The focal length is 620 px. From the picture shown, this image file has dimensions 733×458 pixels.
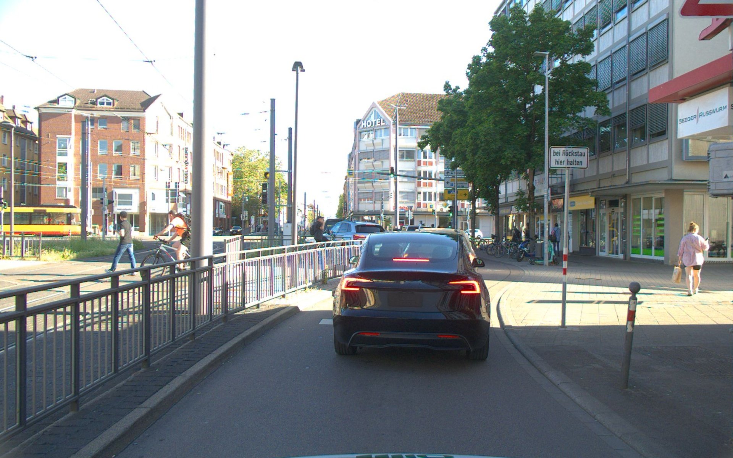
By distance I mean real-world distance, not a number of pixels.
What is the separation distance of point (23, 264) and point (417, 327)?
60.6ft

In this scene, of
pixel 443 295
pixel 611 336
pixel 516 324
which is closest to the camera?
pixel 443 295

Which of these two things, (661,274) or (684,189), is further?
(684,189)

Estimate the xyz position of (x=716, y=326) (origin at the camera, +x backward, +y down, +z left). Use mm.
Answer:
(-9337, 1463, -5208)

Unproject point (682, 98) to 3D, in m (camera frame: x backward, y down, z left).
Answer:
(-9.29, -1.83, -4.68)

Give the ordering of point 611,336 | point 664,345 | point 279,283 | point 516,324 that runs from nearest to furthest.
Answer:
point 664,345 → point 611,336 → point 516,324 → point 279,283

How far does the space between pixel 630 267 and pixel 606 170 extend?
359 inches

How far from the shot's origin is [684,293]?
14896mm

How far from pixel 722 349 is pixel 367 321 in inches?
177

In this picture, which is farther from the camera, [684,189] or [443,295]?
[684,189]

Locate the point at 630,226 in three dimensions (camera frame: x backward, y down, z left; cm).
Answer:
(-2928, 6, -1224)

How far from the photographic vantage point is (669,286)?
16.8 metres

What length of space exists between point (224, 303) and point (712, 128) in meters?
7.19

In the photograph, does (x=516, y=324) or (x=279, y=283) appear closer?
(x=516, y=324)

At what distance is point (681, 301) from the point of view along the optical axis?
12987mm

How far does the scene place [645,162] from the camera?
28.0 m

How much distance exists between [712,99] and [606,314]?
3951 millimetres

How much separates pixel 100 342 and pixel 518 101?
28238mm

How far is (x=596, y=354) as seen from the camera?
7.31 m

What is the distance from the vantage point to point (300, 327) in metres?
9.12

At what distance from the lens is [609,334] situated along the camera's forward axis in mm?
8845

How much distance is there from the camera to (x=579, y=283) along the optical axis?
1685 centimetres

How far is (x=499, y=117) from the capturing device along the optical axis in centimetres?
2826
